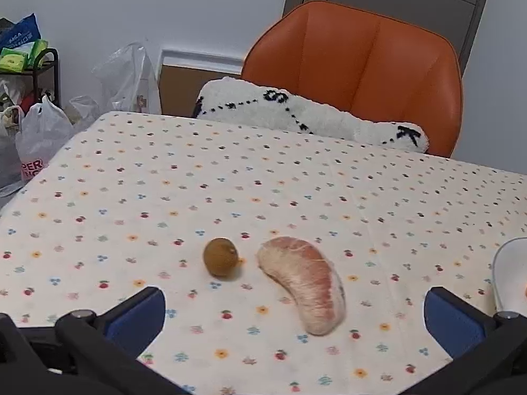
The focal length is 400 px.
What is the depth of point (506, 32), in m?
1.385
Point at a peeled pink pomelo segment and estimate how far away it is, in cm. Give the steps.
Location: (306, 286)
Opposite edges: (289, 294), (330, 263)
Span in pixels = sqrt((330 - 289)**2 + (294 - 263)**2) = 51 px
Physical span ~ 3.7 cm
Distance = focal length * physical span / span in pixels = 400 * 3.7 / 51 = 29.0 cm
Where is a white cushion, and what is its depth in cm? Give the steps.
Location: (312, 116)
Opposite edges: (199, 95), (423, 131)
Span in pixels = sqrt((423 - 199)**2 + (131 - 95)**2) = 227 px
Physical span ~ 46.0 cm
Distance = focal length * physical span / span in pixels = 400 * 46.0 / 227 = 81.1 cm
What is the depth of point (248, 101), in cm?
76.4
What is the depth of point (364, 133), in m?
0.761
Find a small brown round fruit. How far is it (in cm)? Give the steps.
Location: (220, 257)
Opposite edges: (213, 239), (229, 278)
Span in pixels = sqrt((229 - 213)**2 + (278 - 239)**2) = 42 px
Physical span ~ 3.1 cm
Distance = focal length * physical span / span in pixels = 400 * 3.1 / 42 = 29.5 cm
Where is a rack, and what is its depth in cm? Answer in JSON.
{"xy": [6, 70], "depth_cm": 126.3}
